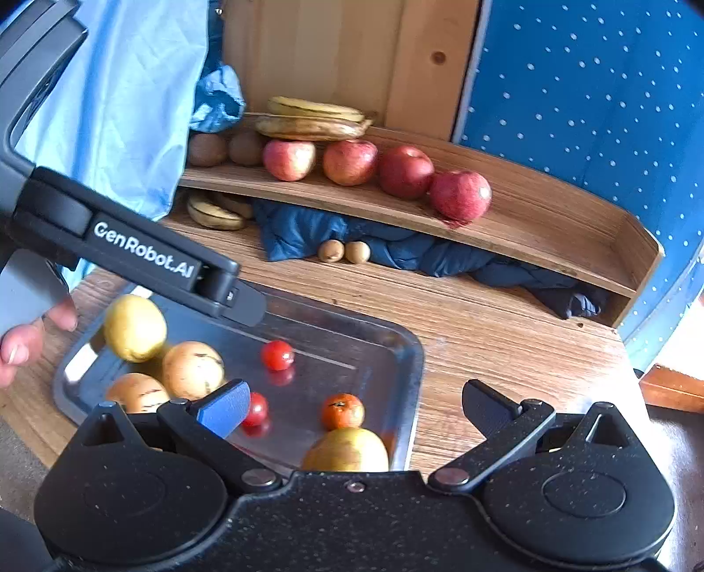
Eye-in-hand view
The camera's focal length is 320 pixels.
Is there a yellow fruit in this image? Yes
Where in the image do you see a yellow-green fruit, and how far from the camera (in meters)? (345, 451), 0.173 m
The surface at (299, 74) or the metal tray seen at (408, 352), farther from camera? The surface at (299, 74), I'd say.
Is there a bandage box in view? No
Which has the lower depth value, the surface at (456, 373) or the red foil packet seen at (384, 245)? This image doesn't seem to have a red foil packet in it.
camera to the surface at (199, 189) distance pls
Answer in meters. Somewhere near 0.424 m.
